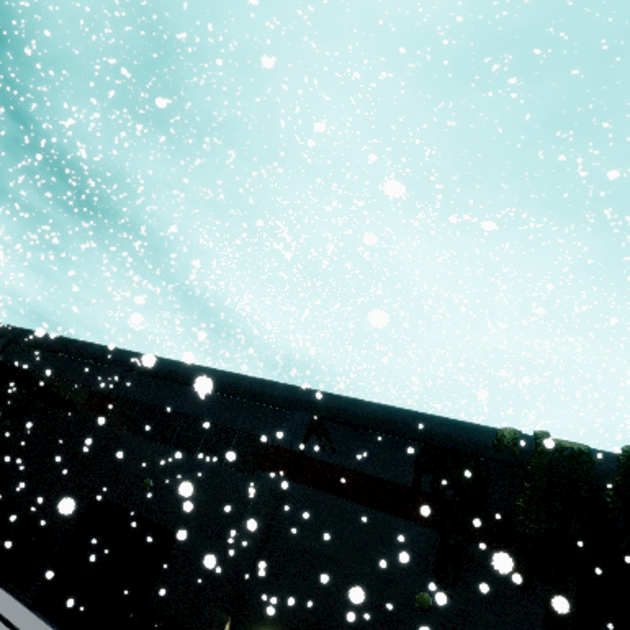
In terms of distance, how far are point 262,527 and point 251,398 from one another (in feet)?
16.7

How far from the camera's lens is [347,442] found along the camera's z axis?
19.1m

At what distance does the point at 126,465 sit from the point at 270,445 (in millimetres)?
6835

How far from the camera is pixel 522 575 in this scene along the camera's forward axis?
1474 cm

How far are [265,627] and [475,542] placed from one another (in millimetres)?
6813

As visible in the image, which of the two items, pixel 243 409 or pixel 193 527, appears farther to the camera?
pixel 243 409

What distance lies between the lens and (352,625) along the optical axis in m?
15.9

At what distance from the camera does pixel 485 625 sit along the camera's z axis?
1474 cm

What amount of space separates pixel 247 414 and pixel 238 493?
3092 mm

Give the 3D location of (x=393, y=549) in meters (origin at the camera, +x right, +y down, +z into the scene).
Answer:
(2.24, 6.99, 16.60)

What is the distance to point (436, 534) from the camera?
16.4 m

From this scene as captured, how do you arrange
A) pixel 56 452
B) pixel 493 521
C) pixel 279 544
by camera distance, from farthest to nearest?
pixel 56 452 → pixel 279 544 → pixel 493 521

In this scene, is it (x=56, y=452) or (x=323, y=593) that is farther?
(x=56, y=452)

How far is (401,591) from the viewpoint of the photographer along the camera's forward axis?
52.1 feet

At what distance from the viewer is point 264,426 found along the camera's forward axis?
2083 cm

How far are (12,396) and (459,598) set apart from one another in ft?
80.5

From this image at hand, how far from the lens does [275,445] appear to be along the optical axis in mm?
19892

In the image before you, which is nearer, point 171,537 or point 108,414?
point 171,537

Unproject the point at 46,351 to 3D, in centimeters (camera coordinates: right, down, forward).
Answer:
(-1565, 211, 2942)

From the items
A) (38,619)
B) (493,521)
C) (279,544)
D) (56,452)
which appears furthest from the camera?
(56,452)

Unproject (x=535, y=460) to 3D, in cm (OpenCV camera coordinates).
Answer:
(631, 419, 1619)

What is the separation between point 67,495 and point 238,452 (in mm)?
8299

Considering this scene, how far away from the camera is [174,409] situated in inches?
909
